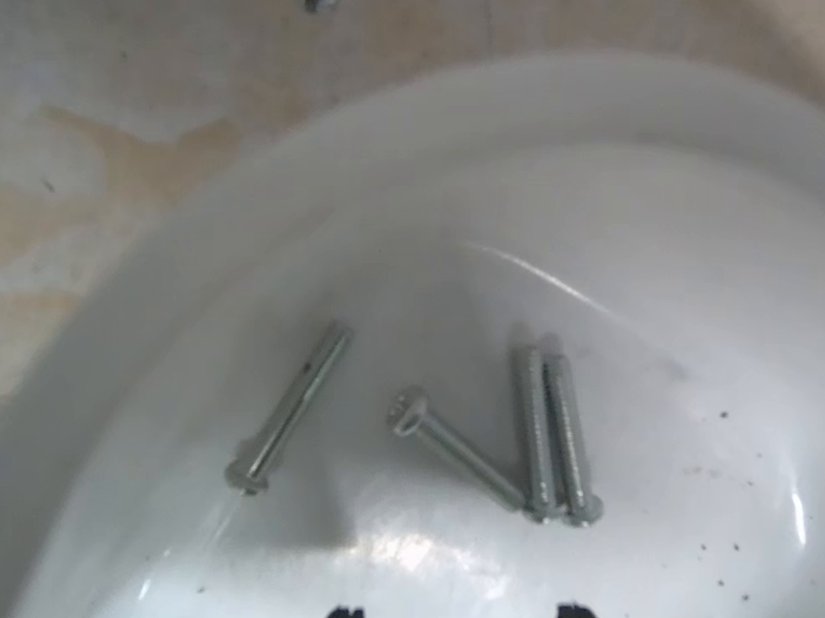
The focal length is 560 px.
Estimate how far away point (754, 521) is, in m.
0.129
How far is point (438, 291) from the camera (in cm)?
10.3
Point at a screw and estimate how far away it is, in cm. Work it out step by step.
Position in the image: (257, 458)
Endpoints: (239, 488), (351, 332)
Span in pixels = sqrt((351 - 239)**2 + (488 - 332)**2) = 192 px
Actual span ~ 3.4 cm
Distance = focal length * actual span / span in pixels = 560 * 3.4 / 192 = 9.9 cm
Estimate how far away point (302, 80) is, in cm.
9.3
